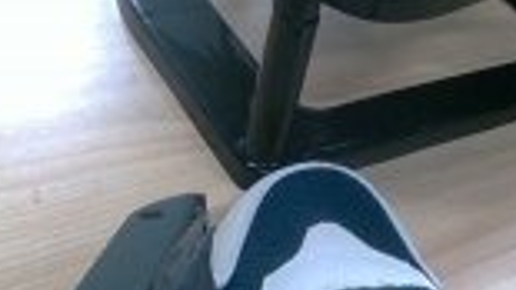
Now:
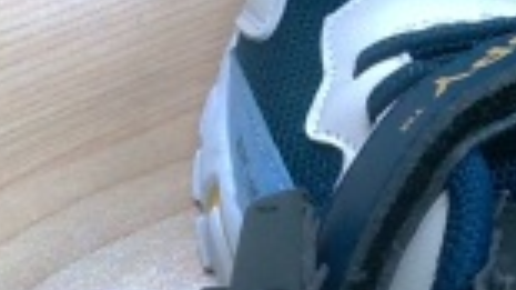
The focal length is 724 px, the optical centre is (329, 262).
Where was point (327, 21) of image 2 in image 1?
[266, 280]
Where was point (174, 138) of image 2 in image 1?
out of view
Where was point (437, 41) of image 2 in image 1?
out of view
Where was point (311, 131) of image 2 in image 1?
out of view
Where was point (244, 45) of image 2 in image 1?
[203, 286]
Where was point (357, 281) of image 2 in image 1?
out of view
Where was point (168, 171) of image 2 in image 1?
out of view
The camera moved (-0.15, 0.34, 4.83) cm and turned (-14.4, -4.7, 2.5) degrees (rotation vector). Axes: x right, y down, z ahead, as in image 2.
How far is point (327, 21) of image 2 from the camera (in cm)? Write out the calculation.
Match in image 1: (266, 280)
Lens distortion: small
Corrected for the turn = (266, 280) rotated by (14.4, 4.7, -2.5) degrees = (322, 97)
Parallax in y = 97 - 21 = 76 px
Pixels from centre = 97 - 262 = -165 px
Depth = (focal length * move down - pixels from centre * move ahead) / parallax = (724 * 0.34 - (-165) * 4.83) / 76 = (246.16 - (-796.95)) / 76 = 1043.11 / 76 = 13.7 cm
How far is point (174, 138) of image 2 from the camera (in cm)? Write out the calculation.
Match in image 1: out of view, so can't triangulate
Depth ≈ 18.7 cm
